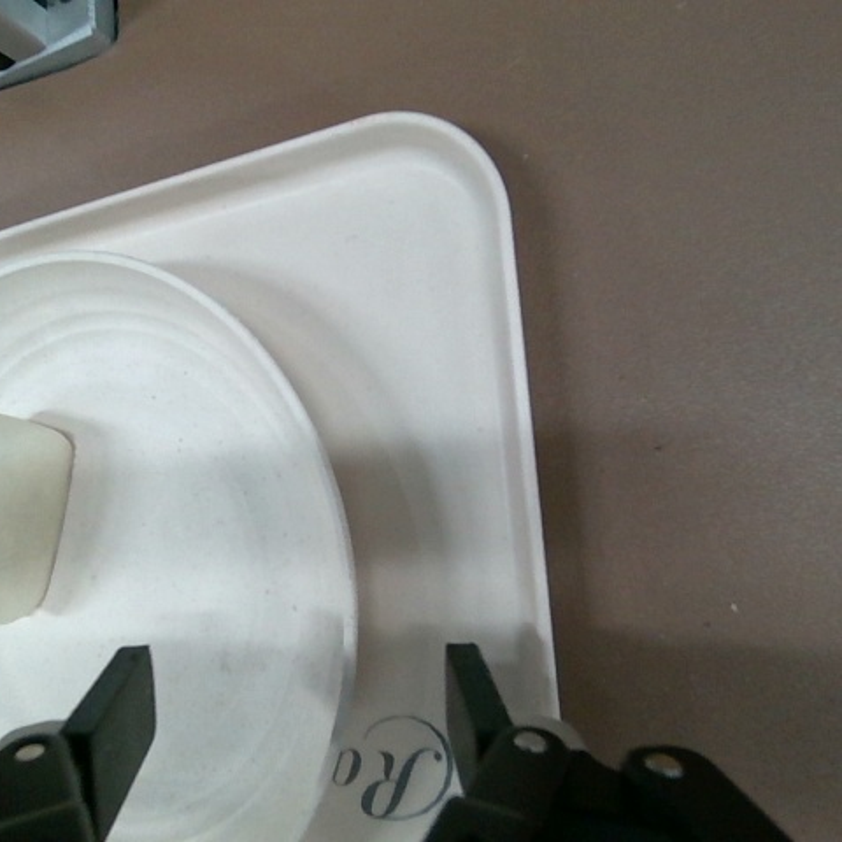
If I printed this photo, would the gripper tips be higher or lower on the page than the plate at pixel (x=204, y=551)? lower
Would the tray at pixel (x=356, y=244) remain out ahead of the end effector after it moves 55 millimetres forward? no
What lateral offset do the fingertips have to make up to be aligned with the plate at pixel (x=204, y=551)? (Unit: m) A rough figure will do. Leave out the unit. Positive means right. -0.03
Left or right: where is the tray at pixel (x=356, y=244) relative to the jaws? right
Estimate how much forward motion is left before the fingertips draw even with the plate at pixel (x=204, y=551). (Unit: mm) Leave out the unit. 42
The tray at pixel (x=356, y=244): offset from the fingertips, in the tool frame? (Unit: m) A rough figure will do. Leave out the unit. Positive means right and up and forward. 0.02, 0.11, 0.04
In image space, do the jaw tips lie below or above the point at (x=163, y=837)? above
